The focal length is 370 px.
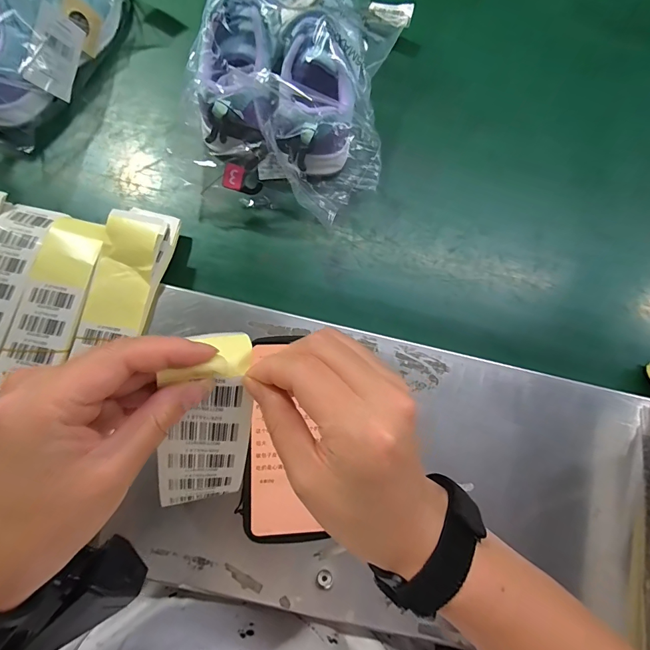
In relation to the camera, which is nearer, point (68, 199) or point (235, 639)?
point (235, 639)

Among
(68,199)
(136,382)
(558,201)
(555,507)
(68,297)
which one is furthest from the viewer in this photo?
(555,507)

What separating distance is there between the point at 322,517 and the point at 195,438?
0.279 ft

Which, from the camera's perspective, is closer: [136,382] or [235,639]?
[136,382]

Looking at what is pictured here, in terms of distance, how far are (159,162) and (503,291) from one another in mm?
405

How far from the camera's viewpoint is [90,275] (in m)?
0.339

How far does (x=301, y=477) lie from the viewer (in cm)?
18.1

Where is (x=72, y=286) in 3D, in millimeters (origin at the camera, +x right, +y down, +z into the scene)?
(-232, -36, 334)

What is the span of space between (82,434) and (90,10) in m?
0.479

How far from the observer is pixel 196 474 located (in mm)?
235

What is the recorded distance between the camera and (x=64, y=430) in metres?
0.152

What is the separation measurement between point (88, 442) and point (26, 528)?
0.125ft

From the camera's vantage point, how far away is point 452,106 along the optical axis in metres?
0.462

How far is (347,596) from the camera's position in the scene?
1.036 feet

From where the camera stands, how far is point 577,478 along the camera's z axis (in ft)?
1.802

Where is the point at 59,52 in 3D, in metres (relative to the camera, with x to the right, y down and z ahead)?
(-0.287, -0.294, 0.384)

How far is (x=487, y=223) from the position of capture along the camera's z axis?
0.437m

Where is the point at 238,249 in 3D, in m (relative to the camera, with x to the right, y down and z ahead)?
(-0.094, -0.082, 0.397)

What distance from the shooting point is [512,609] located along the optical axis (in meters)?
0.205

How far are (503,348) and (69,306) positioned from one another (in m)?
0.425

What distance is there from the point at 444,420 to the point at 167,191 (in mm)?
370

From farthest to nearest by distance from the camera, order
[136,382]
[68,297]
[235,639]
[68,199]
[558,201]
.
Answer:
[558,201]
[68,199]
[68,297]
[235,639]
[136,382]

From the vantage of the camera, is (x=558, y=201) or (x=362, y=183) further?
(x=558, y=201)
